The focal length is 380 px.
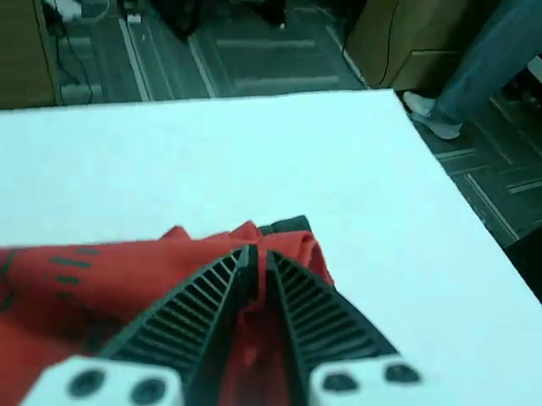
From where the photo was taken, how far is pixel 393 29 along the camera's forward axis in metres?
1.503

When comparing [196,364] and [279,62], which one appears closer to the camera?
[196,364]

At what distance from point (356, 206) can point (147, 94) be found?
120.8 centimetres

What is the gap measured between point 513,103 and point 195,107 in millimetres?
2093

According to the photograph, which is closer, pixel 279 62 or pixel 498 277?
pixel 498 277

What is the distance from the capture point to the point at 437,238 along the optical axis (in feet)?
0.995

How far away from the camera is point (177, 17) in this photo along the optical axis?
1.547 meters

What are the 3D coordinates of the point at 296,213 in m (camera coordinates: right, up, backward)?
(0.013, -0.008, -0.282)

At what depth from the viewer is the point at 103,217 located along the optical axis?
0.800ft

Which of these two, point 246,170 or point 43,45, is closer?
point 246,170

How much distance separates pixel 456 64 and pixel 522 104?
61.0cm

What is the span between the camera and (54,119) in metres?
0.275

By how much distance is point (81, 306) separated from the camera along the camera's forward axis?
164mm

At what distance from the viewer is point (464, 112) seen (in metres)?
1.488

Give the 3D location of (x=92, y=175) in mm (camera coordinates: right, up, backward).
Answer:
(-126, 19, -258)

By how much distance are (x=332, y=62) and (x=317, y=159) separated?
1.540 metres

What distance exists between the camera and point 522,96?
78.62 inches
